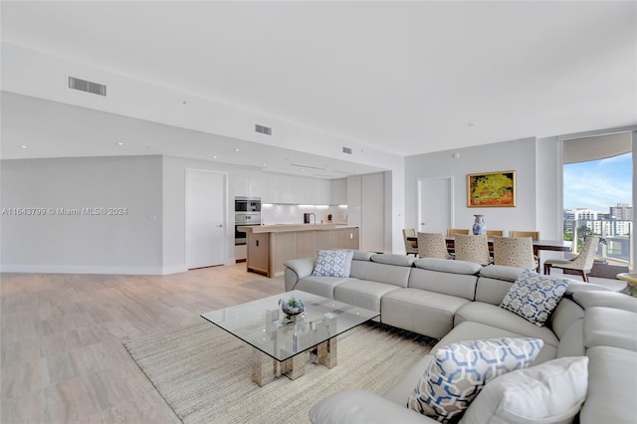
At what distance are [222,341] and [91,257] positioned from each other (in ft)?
16.3

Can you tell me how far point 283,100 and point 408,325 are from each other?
319 cm

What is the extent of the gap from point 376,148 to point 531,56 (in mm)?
4163

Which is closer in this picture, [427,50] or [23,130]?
[427,50]

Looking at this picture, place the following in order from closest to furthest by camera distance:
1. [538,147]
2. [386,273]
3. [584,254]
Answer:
[386,273] → [584,254] → [538,147]

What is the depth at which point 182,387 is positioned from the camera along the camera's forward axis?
6.80 ft

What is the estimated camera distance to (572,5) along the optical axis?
2170mm

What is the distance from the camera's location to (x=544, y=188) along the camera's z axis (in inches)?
232

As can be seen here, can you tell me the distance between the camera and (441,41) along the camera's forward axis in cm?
261

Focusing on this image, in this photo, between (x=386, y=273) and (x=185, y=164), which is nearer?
(x=386, y=273)

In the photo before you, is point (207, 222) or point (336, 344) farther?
point (207, 222)

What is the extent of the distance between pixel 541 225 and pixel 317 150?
4.89 metres

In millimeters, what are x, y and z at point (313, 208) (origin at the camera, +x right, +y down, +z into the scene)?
(-186, -118, 9766)

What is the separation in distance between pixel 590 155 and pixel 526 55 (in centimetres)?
434

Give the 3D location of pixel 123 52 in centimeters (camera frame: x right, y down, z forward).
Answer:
(-189, -155, 279)

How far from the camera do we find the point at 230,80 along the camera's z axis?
133 inches

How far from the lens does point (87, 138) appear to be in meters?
4.40

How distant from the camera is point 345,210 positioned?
32.1 ft

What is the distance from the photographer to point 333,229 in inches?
285

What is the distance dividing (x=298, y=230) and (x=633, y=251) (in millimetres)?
6000

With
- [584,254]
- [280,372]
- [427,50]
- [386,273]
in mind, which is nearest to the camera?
[280,372]

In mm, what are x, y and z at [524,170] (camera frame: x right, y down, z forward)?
(4326, -869, 6047)

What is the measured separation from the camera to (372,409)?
3.29 ft
